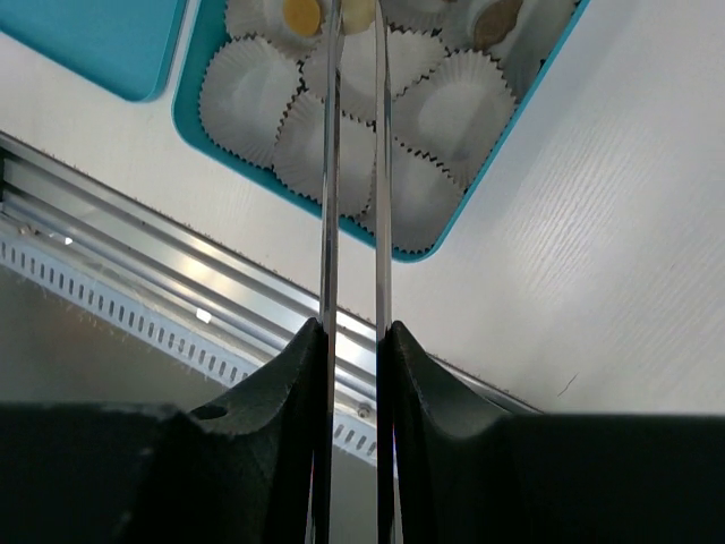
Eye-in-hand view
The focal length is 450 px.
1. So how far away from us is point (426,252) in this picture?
0.274 m
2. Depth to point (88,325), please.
0.431 m
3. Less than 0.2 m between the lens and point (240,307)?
no
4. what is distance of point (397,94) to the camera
0.259 m
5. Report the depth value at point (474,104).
0.256 m
